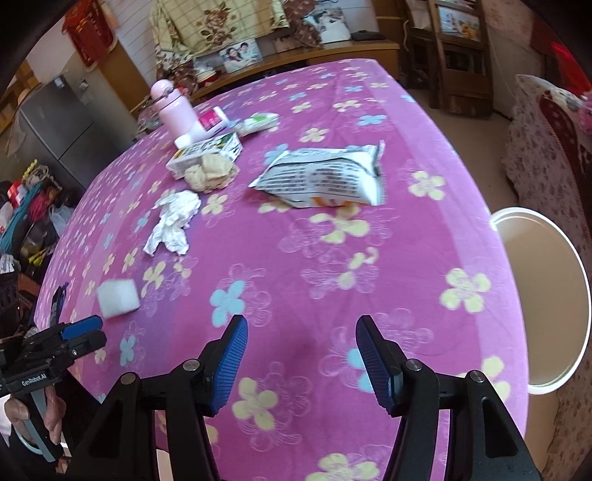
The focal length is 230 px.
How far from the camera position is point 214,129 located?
1.184 ft

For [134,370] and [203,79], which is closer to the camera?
[134,370]

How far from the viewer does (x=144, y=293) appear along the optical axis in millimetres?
225

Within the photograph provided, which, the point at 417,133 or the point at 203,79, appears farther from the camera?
the point at 203,79

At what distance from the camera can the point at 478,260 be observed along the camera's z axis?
0.137 meters

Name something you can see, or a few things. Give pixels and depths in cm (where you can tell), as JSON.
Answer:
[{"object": "sofa", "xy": [548, 148]}, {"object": "white round bin", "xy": [548, 303]}, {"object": "snack bag", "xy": [326, 178], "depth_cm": 18.7}, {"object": "tissue", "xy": [172, 222], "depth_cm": 22.5}, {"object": "pink bottle", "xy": [174, 109], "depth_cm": 32.1}]

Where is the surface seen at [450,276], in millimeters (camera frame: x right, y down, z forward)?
(111, 10, 140)

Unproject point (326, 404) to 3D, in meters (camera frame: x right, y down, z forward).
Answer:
(0.018, 0.091, 0.126)

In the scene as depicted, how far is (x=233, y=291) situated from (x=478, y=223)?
0.729ft

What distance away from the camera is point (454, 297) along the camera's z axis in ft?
0.435

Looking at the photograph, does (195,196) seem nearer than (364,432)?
No

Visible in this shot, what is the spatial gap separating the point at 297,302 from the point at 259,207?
0.112 metres

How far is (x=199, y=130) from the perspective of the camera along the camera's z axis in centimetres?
34.9

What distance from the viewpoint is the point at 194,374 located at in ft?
0.221

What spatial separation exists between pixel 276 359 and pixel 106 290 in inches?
8.57

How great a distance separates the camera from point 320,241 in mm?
186

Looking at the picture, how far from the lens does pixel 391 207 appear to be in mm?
183

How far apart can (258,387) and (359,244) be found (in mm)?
132
